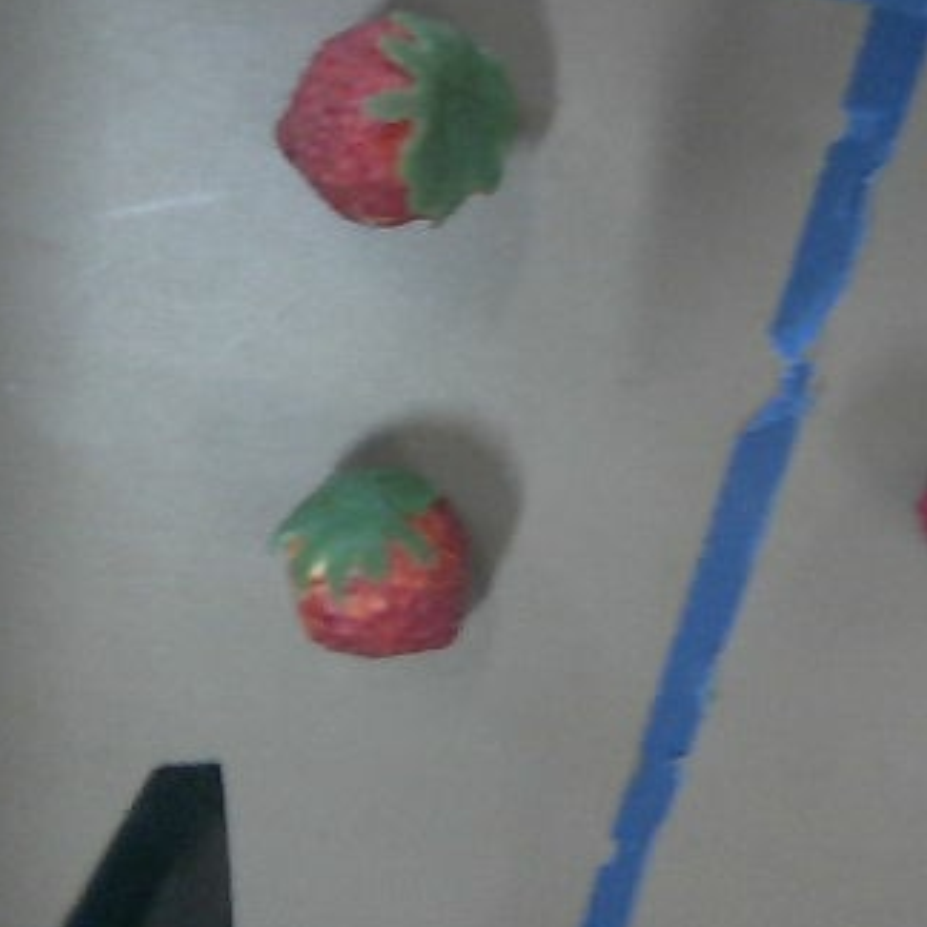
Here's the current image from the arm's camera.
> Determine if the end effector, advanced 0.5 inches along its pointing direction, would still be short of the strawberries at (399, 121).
Yes
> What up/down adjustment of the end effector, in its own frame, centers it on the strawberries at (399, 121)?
3.2 inches up
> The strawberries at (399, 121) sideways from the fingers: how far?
1.1 inches to the left
